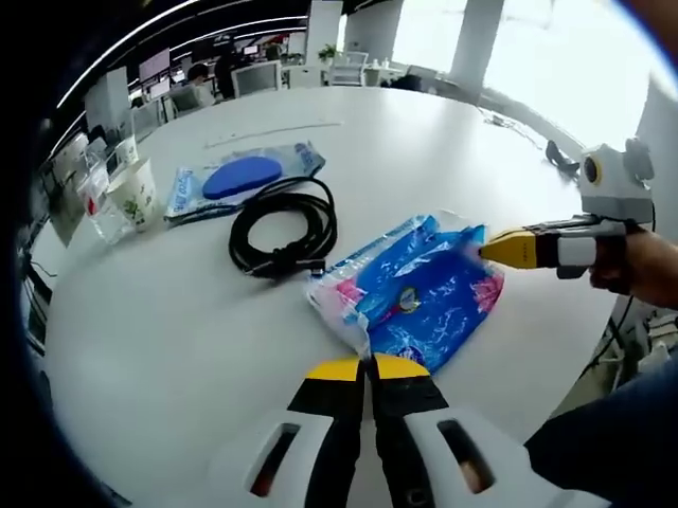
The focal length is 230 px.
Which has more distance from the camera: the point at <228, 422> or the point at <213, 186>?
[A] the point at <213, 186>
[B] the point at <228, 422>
A

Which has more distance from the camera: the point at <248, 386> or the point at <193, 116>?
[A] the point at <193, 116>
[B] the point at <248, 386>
A

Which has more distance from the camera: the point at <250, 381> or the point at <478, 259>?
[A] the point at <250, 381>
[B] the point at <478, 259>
B

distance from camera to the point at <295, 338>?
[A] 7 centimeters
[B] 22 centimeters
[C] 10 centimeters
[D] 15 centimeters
D

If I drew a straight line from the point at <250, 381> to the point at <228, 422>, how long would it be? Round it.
4 centimeters

